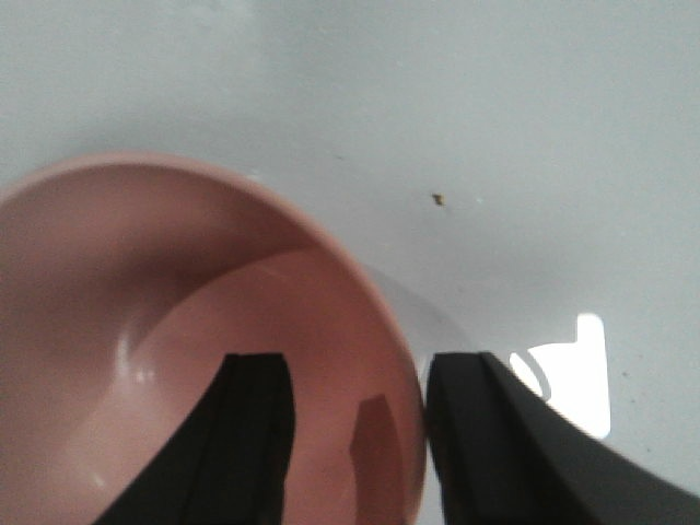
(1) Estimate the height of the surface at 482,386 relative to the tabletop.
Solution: 8.4 centimeters
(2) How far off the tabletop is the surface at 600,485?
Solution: 11.4 centimeters
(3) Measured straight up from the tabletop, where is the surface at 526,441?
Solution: 10.2 centimeters
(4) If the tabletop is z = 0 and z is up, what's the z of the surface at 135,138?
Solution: 0.0 centimeters
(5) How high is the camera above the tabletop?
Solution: 18.3 centimeters
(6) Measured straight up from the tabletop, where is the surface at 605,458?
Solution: 10.8 centimeters
